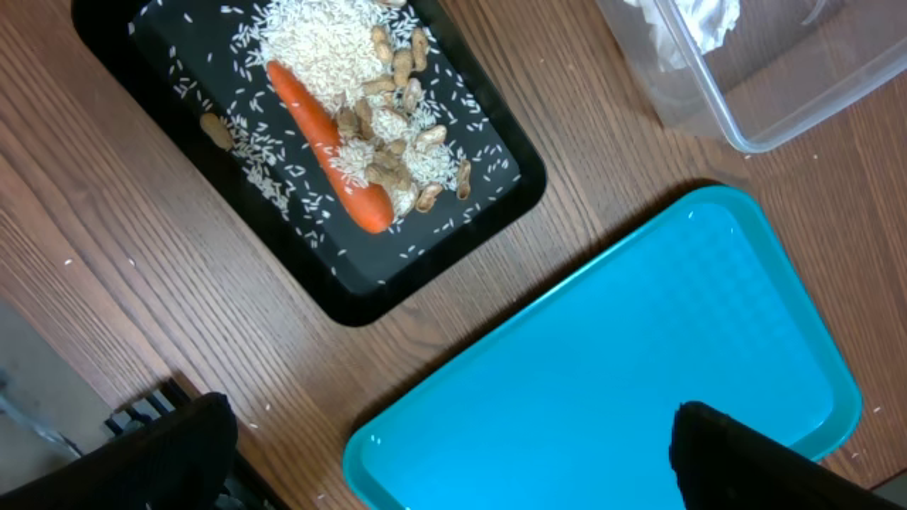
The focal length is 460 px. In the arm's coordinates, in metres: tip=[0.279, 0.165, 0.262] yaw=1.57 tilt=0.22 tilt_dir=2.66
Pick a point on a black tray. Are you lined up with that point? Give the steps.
Black tray: at (357, 282)
Going straight down, the gripper lands at: (418, 211)
Offset right in the picture: about -0.049 m
Offset up in the picture: about -0.057 m
Picture right, in the arm's axes = (cos(yaw), sin(yaw)) = (cos(1.57), sin(1.57)) = (0.001, 1.000)
Picture up, in the arm's axes = (-sin(yaw), cos(yaw)) = (-1.000, 0.001)
Move = offset right * picture right + offset up * picture up = -0.049 * (0.001, 1.000) + (-0.057) * (-1.000, 0.001) = (0.057, -0.049) m
Goal = tip + move = (0.279, 0.165) + (0.057, -0.049) = (0.336, 0.116) m
Distance to move = sqrt(0.057^2 + (-0.049)^2) = 0.075 m
Lined up (within 0.02 m)? 0.075 >= 0.02, so no
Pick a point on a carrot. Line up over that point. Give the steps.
Carrot: at (366, 203)
Going straight down, the gripper lands at: (418, 211)
Offset right in the picture: about -0.037 m
Offset up in the picture: about 0.010 m
Picture right, in the arm's axes = (cos(yaw), sin(yaw)) = (cos(1.57), sin(1.57)) = (0.001, 1.000)
Picture up, in the arm's axes = (-sin(yaw), cos(yaw)) = (-1.000, 0.001)
Move = offset right * picture right + offset up * picture up = -0.037 * (0.001, 1.000) + 0.010 * (-1.000, 0.001) = (-0.010, -0.037) m
Goal = tip + move = (0.279, 0.165) + (-0.010, -0.037) = (0.269, 0.128) m
Distance to move = sqrt((-0.010)^2 + (-0.037)^2) = 0.038 m
Lined up before moving (within 0.02 m)? 0.038 >= 0.02, so no
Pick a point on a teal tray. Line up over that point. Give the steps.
Teal tray: at (682, 323)
Going straight down, the gripper lands at: (418, 211)
Offset right in the picture: about 0.227 m
Offset up in the picture: about -0.100 m
Picture right, in the arm's axes = (cos(yaw), sin(yaw)) = (cos(1.57), sin(1.57)) = (0.001, 1.000)
Picture up, in the arm's axes = (-sin(yaw), cos(yaw)) = (-1.000, 0.001)
Move = offset right * picture right + offset up * picture up = 0.227 * (0.001, 1.000) + (-0.100) * (-1.000, 0.001) = (0.100, 0.227) m
Goal = tip + move = (0.279, 0.165) + (0.100, 0.227) = (0.379, 0.392) m
Distance to move = sqrt(0.100^2 + 0.227^2) = 0.248 m
Lined up before moving (within 0.02 m)? 0.248 >= 0.02, so no
